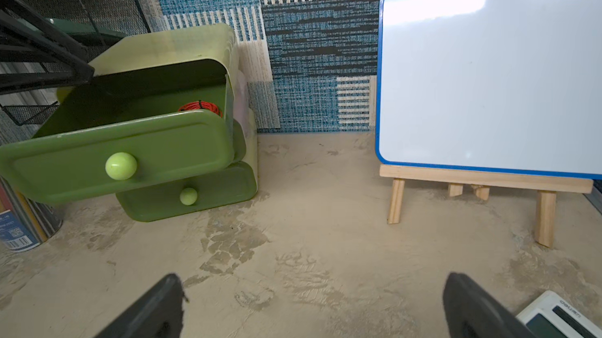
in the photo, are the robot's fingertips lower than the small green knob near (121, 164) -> Yes.
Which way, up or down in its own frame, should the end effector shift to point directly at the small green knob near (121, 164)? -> Down.
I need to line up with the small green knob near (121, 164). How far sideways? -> Left: 183 mm.
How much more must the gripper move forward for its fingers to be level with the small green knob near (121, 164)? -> 153 mm.
